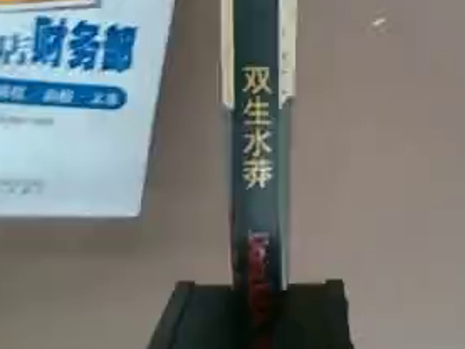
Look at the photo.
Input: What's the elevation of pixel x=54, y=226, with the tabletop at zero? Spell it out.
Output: Zero inches
